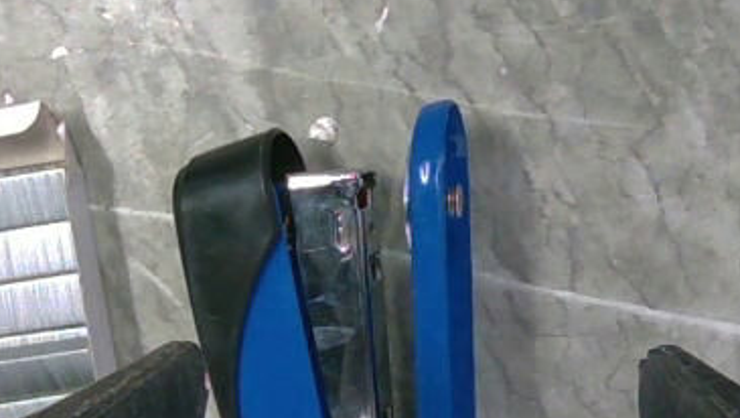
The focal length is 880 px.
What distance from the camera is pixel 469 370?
0.192 metres

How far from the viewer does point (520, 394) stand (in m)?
0.212

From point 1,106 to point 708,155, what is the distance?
0.572 feet

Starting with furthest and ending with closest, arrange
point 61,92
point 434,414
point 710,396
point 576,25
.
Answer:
point 61,92 > point 576,25 > point 434,414 > point 710,396

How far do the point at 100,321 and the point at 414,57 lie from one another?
0.100 metres

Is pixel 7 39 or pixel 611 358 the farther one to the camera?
pixel 7 39

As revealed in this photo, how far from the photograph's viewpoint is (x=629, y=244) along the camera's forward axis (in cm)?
20.6

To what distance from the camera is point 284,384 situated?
0.194 m

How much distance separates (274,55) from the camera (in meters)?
0.218

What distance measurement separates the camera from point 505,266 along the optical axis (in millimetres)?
211

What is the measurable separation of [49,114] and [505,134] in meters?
0.109

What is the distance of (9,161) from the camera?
0.221 meters

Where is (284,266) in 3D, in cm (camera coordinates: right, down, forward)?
(-1.8, 1.3, 19.2)

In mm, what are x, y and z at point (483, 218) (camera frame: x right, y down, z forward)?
(28, 2, 211)

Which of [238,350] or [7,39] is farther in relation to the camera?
[7,39]

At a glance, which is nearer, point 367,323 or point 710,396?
point 710,396

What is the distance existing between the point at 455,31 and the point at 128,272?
0.101 metres

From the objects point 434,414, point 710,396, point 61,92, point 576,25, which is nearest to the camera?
point 710,396

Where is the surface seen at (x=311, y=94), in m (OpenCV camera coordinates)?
(-0.014, -0.027, 0.217)

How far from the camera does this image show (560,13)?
0.674ft

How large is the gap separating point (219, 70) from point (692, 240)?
0.121 m

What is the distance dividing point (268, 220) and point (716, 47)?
11.0 cm

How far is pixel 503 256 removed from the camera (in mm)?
211
